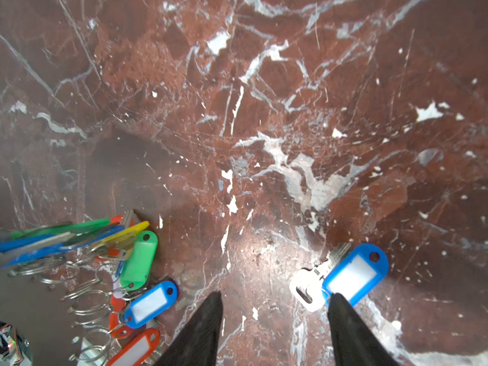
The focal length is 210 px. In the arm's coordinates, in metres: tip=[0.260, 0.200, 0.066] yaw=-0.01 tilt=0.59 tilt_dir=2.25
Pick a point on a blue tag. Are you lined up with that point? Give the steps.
Blue tag: at (362, 270)
Where the gripper would land: (301, 257)
Error right in the image ~ 0.040 m
Error up in the image ~ 0.000 m
Image right, in the arm's axes = (cos(yaw), sin(yaw)) = (cos(-0.01), sin(-0.01)) = (1.000, -0.010)
Image up, in the arm's axes = (-sin(yaw), cos(yaw)) = (0.010, 1.000)
Move = error right * image right + error up * image up = 0.040 * (1.000, -0.010) + 0.000 * (0.010, 1.000) = (0.040, 0.000) m
New position = tip + move = (0.260, 0.200) + (0.040, 0.000) = (0.300, 0.200) m
Length of the move = sqrt(0.040**2 + 0.000**2) = 0.040 m
Lined up (within 0.02 m)? 0.040 >= 0.02, so no
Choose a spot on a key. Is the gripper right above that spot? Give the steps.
Key: at (307, 280)
Where the gripper would land: (301, 257)
Error right in the image ~ 0.004 m
Error up in the image ~ -0.014 m
Image right, in the arm's axes = (cos(yaw), sin(yaw)) = (cos(-0.01), sin(-0.01)) = (1.000, -0.010)
Image up, in the arm's axes = (-sin(yaw), cos(yaw)) = (0.010, 1.000)
Move = error right * image right + error up * image up = 0.004 * (1.000, -0.010) + (-0.014) * (0.010, 1.000) = (0.004, -0.014) m
New position = tip + move = (0.260, 0.200) + (0.004, -0.014) = (0.264, 0.186) m
Length of the move = sqrt(0.004**2 + (-0.014)**2) = 0.015 m
Lined up (within 0.02 m)? 0.015 < 0.02, so yes
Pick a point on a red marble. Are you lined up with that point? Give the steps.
Red marble: at (165, 112)
Where the gripper would land: (301, 257)
Error right in the image ~ -0.129 m
Error up in the image ~ 0.112 m
Image right, in the arm's axes = (cos(yaw), sin(yaw)) = (cos(-0.01), sin(-0.01)) = (1.000, -0.010)
Image up, in the arm's axes = (-sin(yaw), cos(yaw)) = (0.010, 1.000)
Move = error right * image right + error up * image up = -0.129 * (1.000, -0.010) + 0.112 * (0.010, 1.000) = (-0.128, 0.113) m
New position = tip + move = (0.260, 0.200) + (-0.128, 0.113) = (0.132, 0.313) m
Length of the move = sqrt((-0.128)**2 + 0.113**2) = 0.171 m
Lined up (within 0.02 m)? 0.171 >= 0.02, so no
